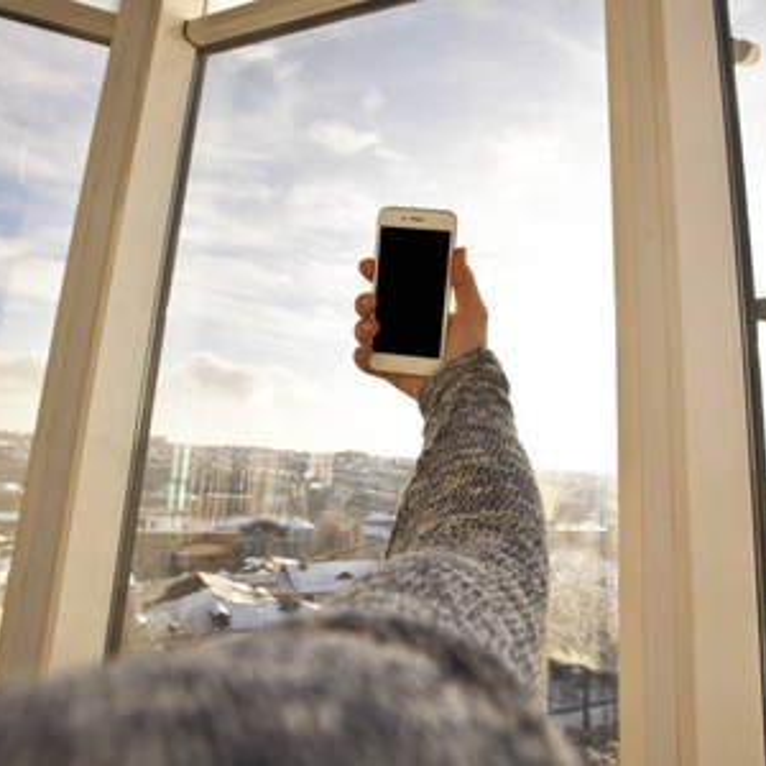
(1) To pick up the white smartphone at (412, 289), how wide is it across?
Solution: 0.062 m
(2) What's the physical length of the white smartphone at (412, 289)?
Solution: 0.136 m
(3) What depth would a depth sensor at the camera report for the white smartphone at (412, 289)?
Solution: 0.547 m
